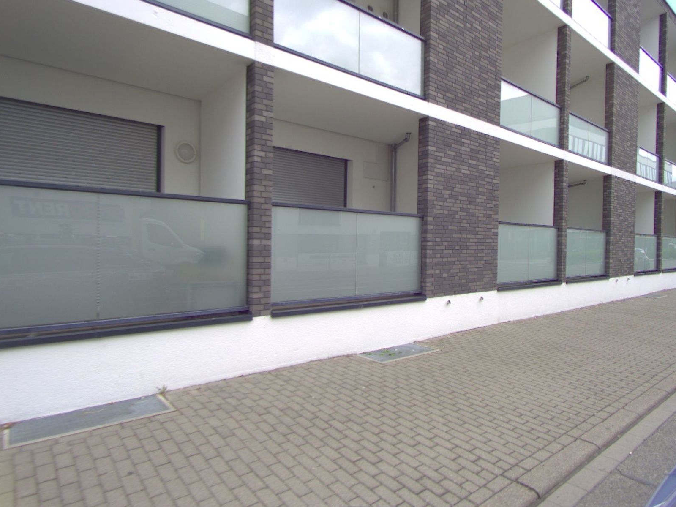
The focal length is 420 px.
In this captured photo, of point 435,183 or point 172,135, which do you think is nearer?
point 172,135

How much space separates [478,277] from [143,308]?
5.27m

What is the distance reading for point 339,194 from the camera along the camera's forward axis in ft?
25.2

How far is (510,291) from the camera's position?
783cm

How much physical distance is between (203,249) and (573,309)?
8.20m

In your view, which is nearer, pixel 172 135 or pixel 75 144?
pixel 75 144

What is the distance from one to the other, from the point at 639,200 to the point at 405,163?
36.8ft

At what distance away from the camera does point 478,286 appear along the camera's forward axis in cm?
714

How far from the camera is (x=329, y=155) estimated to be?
24.7ft

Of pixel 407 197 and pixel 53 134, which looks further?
pixel 407 197

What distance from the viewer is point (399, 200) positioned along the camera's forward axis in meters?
8.05

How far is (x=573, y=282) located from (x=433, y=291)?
498 centimetres

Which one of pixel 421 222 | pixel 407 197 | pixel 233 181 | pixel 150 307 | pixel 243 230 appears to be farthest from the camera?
pixel 407 197

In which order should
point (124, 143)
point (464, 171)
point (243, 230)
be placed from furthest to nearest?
point (464, 171) → point (124, 143) → point (243, 230)

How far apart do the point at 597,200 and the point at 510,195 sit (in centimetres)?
379

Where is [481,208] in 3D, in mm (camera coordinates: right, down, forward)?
(2495, -750, 7141)

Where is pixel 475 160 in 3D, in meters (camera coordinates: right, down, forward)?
(2.34, -1.53, 7.01)

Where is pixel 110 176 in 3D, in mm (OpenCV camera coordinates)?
(-2886, -946, 5459)

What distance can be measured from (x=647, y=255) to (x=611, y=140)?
4343 millimetres

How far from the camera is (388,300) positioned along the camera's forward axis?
5.81 meters

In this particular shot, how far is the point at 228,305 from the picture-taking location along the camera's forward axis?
4.47m

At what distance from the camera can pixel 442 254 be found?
6531mm

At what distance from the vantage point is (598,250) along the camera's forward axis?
10.4 m
